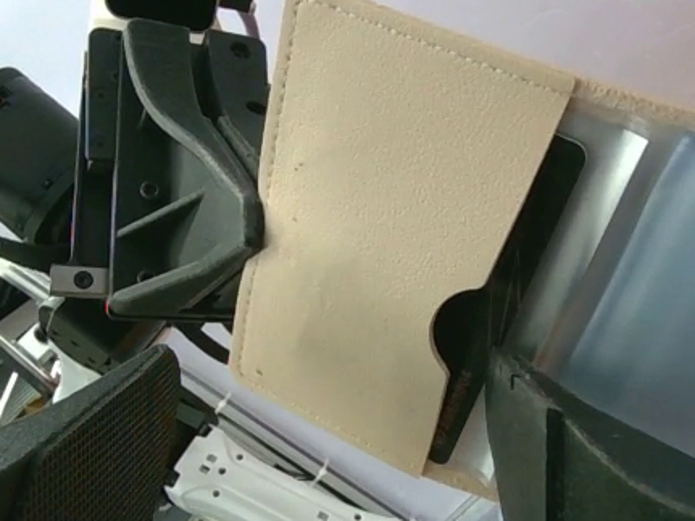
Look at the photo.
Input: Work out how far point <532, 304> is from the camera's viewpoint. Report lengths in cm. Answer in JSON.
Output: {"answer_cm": 13.7}
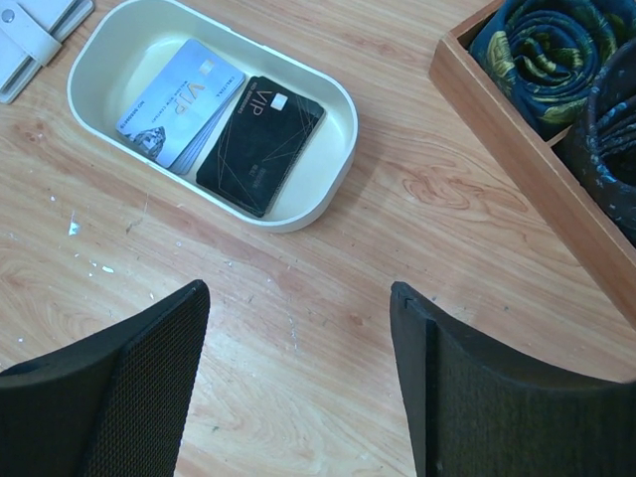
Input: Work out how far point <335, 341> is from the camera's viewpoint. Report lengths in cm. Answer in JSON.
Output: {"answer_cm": 28.0}
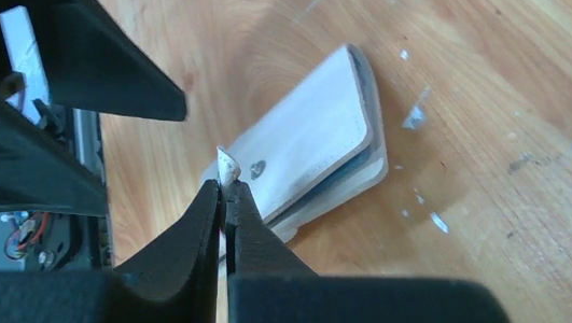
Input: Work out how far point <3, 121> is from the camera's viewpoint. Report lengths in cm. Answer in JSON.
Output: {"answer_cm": 14.6}
